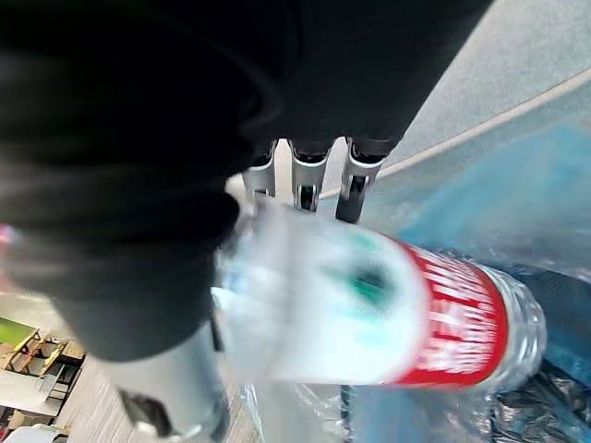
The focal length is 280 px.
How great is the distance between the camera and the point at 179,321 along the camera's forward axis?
0.218 feet

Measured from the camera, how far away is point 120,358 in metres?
0.066

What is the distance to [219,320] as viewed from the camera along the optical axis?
3.39 inches

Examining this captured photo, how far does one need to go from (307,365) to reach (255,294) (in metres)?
0.028

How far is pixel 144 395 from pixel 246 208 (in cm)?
6.3

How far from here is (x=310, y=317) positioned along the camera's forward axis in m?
0.090

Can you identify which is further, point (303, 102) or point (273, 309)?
point (273, 309)

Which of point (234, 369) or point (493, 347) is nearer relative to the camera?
point (234, 369)

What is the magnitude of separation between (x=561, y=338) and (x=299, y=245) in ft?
0.468

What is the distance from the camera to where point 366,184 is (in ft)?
0.413

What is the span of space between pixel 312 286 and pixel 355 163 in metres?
0.053

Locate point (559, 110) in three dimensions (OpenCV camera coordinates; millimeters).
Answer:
(132, -60, 132)

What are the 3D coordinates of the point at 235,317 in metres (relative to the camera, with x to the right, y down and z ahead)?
(-0.016, 0.026, 0.087)

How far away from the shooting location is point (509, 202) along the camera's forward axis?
0.497 feet

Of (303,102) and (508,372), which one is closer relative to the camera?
(303,102)

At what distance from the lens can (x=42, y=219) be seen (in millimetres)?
45

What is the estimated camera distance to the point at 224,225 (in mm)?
64

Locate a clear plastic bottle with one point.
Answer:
(416, 313)
